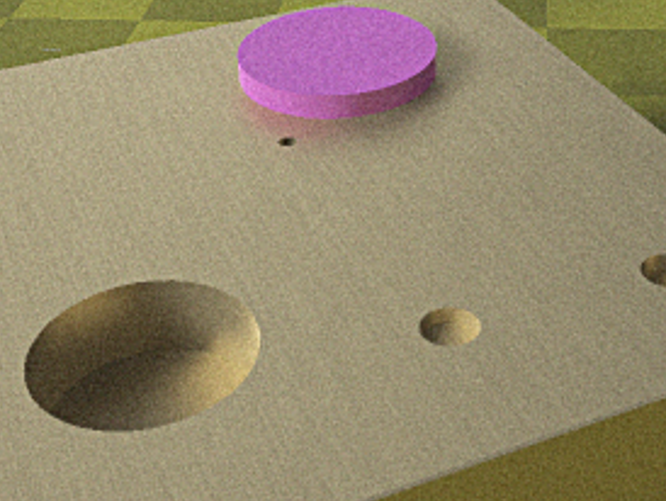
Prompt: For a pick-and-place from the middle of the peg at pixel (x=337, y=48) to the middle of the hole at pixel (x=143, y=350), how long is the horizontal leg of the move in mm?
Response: 108mm

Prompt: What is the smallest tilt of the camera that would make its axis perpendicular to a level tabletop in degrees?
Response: 55 degrees

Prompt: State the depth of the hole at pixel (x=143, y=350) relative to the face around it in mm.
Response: 17mm

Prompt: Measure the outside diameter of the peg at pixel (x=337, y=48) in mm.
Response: 48mm

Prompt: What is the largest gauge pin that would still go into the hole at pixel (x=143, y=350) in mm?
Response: 40mm

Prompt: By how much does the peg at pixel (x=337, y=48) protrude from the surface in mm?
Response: 6mm

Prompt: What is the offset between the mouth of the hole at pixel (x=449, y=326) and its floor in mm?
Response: 3mm

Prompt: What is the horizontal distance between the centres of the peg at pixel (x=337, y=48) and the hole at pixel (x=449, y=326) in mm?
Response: 103mm

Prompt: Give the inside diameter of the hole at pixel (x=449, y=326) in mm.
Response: 11mm

